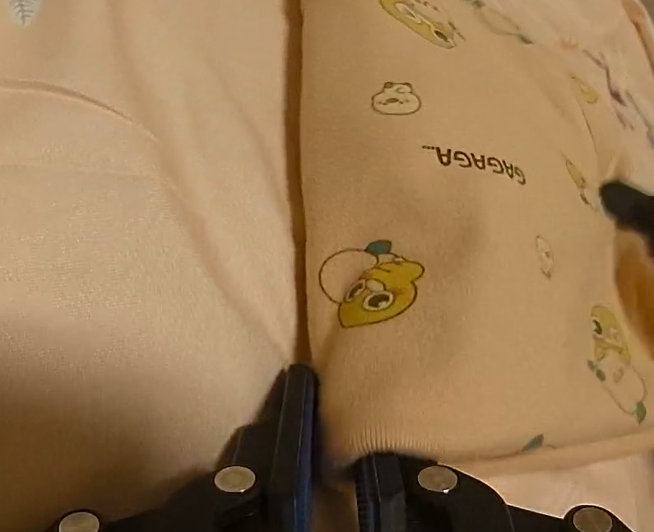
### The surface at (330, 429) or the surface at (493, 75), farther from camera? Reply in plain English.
It would be the surface at (493, 75).

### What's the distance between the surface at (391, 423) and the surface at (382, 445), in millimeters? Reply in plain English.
Close to 5 millimetres.

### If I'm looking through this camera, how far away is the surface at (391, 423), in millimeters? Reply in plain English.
Somewhere near 95 millimetres.

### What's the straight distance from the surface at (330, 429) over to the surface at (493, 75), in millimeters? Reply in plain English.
Somewhere around 135 millimetres.

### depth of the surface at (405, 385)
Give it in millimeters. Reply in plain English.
The surface at (405, 385) sits about 100 millimetres away.

